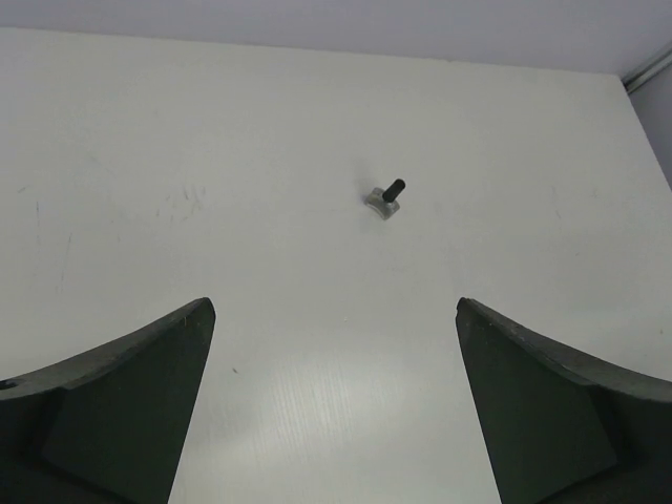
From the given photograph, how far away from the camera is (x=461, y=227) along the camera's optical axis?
57.2 centimetres

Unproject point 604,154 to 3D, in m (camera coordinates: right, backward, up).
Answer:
(0.469, -0.719, 0.183)

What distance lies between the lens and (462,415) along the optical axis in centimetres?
48.5

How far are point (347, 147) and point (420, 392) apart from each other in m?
0.33

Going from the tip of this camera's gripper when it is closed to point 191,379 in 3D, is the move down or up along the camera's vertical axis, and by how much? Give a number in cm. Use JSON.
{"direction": "down", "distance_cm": 2.1}

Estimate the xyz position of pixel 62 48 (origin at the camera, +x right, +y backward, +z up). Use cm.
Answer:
(-32.3, -47.7, 24.5)

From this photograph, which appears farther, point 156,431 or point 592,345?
point 592,345

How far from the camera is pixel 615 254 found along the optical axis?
649 mm

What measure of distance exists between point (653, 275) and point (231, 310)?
0.66 meters

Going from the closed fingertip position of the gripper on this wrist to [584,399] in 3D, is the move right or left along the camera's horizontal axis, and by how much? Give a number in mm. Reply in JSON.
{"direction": "right", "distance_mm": 45}

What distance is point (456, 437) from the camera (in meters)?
0.47

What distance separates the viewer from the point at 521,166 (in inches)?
25.40

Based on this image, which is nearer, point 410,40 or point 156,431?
point 156,431

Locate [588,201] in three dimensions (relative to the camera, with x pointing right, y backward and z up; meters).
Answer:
(0.410, -0.668, 0.094)

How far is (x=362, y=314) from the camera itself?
1.599ft

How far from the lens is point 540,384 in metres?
0.09

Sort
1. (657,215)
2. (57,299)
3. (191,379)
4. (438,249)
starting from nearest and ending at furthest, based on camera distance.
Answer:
(191,379), (57,299), (438,249), (657,215)

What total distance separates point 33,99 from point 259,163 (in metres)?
0.25

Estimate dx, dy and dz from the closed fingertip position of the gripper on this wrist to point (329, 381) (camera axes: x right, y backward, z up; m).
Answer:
(-0.008, -0.301, -0.118)

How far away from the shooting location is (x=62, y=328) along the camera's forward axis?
39.0cm

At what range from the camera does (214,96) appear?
518 millimetres

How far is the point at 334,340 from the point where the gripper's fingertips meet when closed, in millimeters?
326

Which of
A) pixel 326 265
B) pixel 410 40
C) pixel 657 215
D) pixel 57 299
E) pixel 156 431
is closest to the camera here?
pixel 156 431

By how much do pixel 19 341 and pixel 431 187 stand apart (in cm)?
50.2

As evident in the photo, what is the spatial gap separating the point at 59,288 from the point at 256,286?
0.19 meters

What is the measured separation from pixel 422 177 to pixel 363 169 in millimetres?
88

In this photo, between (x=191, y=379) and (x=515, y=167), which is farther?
(x=515, y=167)
